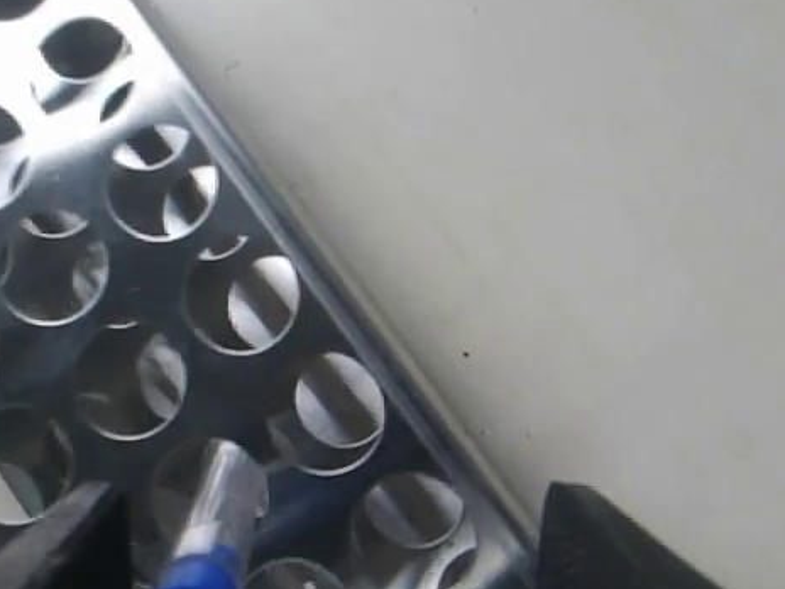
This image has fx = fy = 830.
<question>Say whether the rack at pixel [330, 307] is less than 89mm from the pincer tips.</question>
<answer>Yes.</answer>
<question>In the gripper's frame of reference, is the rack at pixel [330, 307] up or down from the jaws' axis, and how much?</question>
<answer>Up by 22mm.</answer>
